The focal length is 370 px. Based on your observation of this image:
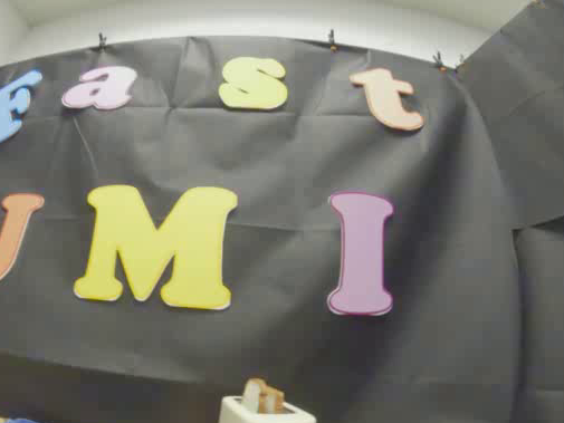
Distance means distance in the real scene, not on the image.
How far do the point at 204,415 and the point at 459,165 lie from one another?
3.047 ft

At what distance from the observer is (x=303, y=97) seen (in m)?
1.00

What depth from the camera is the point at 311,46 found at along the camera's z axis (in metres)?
1.13

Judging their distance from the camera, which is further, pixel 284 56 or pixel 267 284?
pixel 284 56

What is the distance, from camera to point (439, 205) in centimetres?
82.9

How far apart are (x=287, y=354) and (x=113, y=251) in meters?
0.46

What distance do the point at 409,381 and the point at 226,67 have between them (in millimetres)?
1082

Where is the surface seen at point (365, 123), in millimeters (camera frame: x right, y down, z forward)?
(236, -279, 949)

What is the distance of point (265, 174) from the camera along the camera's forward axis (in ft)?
2.82

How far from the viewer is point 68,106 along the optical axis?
929 millimetres

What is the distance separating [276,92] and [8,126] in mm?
831

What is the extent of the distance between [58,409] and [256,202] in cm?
68.5

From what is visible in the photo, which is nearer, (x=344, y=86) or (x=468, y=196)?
(x=468, y=196)

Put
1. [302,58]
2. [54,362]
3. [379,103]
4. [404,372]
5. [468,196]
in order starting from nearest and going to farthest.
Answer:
[54,362], [404,372], [468,196], [379,103], [302,58]

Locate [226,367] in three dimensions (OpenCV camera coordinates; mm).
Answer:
(-102, 349, 641)

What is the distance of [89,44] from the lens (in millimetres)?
1136

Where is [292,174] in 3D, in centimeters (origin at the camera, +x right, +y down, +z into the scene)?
(2.7, -10.1, 86.3)

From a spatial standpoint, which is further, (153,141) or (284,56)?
(284,56)

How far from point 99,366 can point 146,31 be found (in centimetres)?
131.6

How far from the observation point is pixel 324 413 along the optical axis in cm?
64.1

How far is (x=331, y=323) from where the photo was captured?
27.71 inches

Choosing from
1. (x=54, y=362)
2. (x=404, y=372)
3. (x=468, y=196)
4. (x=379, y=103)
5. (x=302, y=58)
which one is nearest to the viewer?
(x=54, y=362)

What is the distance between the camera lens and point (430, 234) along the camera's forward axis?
793mm
